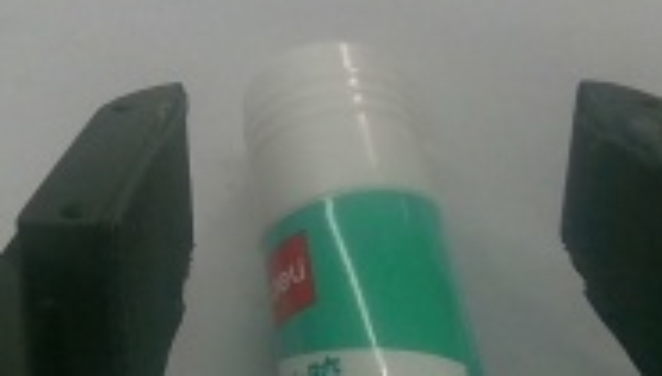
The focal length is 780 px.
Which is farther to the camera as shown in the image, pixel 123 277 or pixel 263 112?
pixel 263 112

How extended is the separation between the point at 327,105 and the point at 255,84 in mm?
14

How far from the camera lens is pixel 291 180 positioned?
4.16 inches

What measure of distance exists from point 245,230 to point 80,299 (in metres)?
0.06

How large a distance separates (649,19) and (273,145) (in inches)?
3.29

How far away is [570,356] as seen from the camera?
0.12m

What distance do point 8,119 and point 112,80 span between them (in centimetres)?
2.0

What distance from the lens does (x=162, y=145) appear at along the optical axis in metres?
0.08

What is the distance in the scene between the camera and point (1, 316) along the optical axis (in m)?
0.06

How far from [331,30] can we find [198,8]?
27mm

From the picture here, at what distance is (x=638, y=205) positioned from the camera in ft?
0.27

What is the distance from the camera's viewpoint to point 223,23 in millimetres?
150

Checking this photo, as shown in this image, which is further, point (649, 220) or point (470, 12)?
point (470, 12)

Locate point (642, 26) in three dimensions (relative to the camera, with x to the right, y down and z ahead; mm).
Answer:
(60, -31, 148)

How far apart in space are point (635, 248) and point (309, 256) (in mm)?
38

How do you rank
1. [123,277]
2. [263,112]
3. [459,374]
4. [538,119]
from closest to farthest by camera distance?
1. [123,277]
2. [459,374]
3. [263,112]
4. [538,119]

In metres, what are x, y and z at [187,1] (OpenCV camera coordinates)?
(-0.029, -0.037, 0.153)

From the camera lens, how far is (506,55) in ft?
0.47

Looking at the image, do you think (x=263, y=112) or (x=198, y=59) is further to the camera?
(x=198, y=59)

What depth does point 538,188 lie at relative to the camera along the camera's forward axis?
130 mm

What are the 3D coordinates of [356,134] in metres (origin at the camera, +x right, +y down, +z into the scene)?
(0.003, -0.007, 0.106)

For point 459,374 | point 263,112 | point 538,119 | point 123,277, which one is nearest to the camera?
point 123,277

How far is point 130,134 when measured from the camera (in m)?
0.09
